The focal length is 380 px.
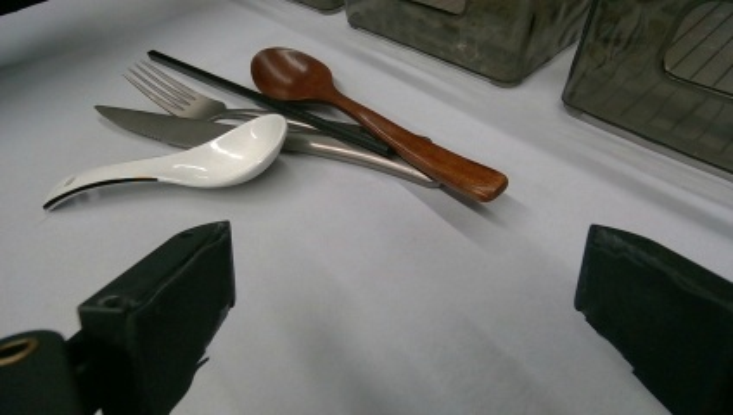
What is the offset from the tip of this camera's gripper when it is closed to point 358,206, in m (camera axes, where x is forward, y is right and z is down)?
(0.057, -0.012, -0.007)

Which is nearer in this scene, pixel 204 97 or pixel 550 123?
pixel 550 123

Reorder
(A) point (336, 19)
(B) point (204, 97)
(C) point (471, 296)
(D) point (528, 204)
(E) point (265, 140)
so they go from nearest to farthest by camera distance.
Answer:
(C) point (471, 296)
(D) point (528, 204)
(E) point (265, 140)
(B) point (204, 97)
(A) point (336, 19)

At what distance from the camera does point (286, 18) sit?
31.7 cm

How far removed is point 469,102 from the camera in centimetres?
20.8

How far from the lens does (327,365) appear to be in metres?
0.126

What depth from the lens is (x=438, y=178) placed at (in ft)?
0.533

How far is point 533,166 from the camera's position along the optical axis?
6.76 inches

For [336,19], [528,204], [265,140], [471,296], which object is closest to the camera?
[471,296]

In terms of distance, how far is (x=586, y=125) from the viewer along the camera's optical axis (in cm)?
18.4

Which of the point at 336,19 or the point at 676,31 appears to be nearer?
the point at 676,31

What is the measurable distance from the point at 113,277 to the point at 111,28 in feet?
1.029

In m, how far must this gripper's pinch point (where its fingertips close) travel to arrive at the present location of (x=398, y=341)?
0.043

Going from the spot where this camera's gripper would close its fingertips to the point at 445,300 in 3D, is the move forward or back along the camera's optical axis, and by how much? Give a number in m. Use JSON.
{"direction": "forward", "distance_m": 0.023}

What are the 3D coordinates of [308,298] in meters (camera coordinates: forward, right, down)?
(0.144, -0.022, 0.035)

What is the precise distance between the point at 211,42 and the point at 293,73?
0.133 m

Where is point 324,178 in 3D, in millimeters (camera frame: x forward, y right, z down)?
(184, -20, -14)

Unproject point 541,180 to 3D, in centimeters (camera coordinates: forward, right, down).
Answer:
(16.5, 7.8, -1.2)

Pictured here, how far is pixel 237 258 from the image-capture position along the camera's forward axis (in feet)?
0.522

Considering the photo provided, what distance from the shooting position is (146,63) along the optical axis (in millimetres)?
296

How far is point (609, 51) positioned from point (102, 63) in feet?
1.175

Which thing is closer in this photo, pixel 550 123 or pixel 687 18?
pixel 687 18

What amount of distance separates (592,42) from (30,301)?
268 mm

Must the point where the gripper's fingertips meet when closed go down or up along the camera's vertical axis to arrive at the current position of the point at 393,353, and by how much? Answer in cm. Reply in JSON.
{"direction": "down", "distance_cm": 4.2}

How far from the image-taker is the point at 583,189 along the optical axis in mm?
159

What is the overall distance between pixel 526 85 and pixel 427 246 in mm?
122

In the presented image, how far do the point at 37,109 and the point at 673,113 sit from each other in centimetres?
38.6
